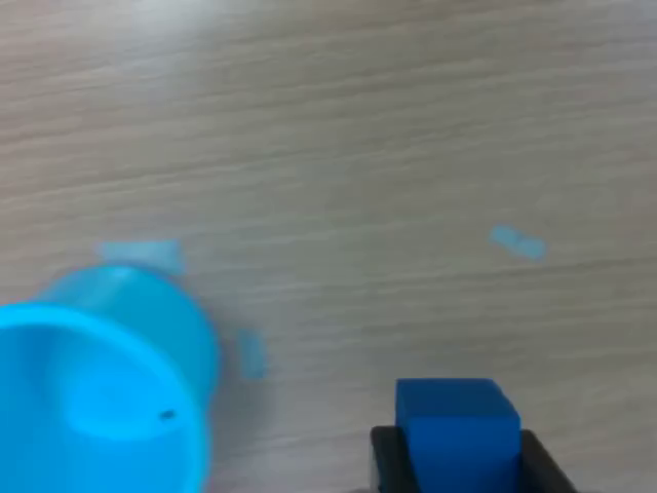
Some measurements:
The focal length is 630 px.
Prompt: camera to the surface at (633, 155) distance pls
(a) 57.6cm (b) 38.2cm (c) 25.3cm
Response: (c)

Prompt: So how far is the surface at (562, 77) from the surface at (187, 115)?
(a) 14.7cm (b) 7.2cm
Response: (a)

Prompt: Camera distance of the surface at (187, 115)?
(a) 15.4cm (b) 9.4cm (c) 25.1cm (d) 5.8cm
Response: (c)

Prompt: Measure the straight-line distance from the surface at (346, 232) to the surface at (559, 84).
(a) 2.5cm (b) 10.2cm (c) 4.0cm (d) 6.4cm
Response: (b)

Prompt: Compared with the surface at (21, 308), is the surface at (558, 206) farther from the camera?
(a) Yes (b) No
Response: (a)

Prompt: What depth does the camera see the surface at (346, 232) at?
(a) 7.8cm (b) 26.4cm (c) 14.3cm (d) 48.8cm
Response: (b)

Prompt: Tell me the distance between the camera and the surface at (559, 84).
(a) 8.0cm (b) 16.9cm (c) 11.6cm (d) 24.6cm
Response: (d)

Prompt: Say whether the surface at (562, 77) is located less than 10cm from the camera that shot this.
(a) No (b) Yes
Response: (a)

